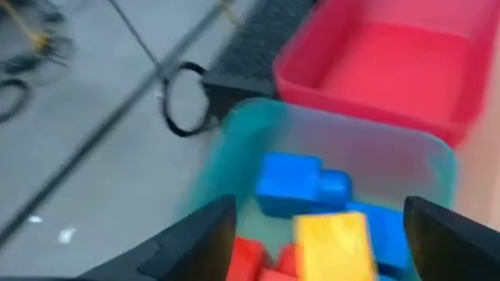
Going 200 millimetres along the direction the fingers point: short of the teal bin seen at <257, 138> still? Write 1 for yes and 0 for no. 0
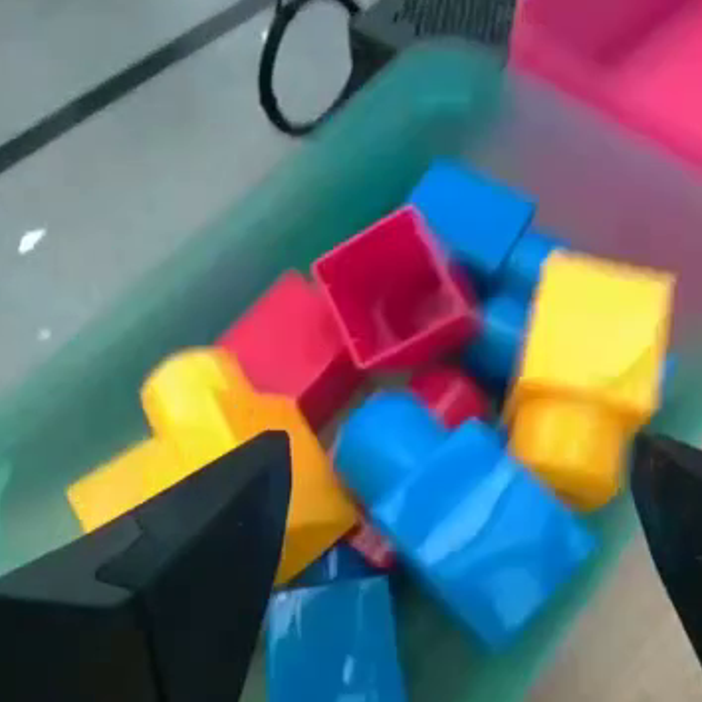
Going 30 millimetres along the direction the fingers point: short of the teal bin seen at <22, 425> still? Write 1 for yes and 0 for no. 1
